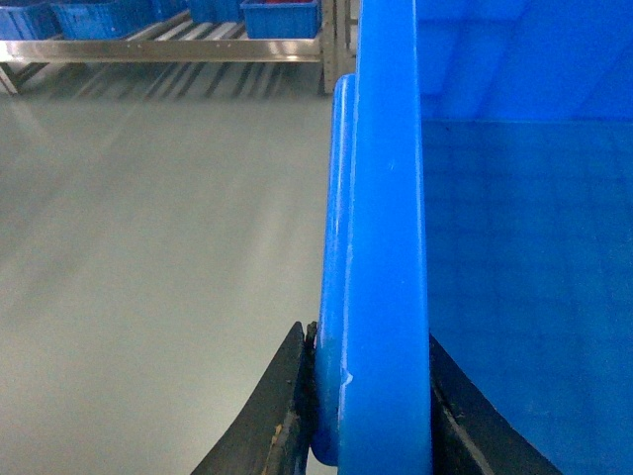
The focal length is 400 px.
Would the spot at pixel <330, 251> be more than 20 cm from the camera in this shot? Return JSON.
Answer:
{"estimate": false}
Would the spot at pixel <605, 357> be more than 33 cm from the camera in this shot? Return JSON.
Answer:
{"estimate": false}
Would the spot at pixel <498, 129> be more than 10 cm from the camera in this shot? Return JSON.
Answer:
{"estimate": true}
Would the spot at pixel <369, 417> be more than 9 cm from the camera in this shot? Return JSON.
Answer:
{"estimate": false}
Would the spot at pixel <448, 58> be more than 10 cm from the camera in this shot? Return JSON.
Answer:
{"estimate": true}
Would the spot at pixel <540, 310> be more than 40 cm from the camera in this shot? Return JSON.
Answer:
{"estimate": false}
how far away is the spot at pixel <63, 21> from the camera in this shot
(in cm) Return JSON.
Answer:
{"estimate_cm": 172.5}
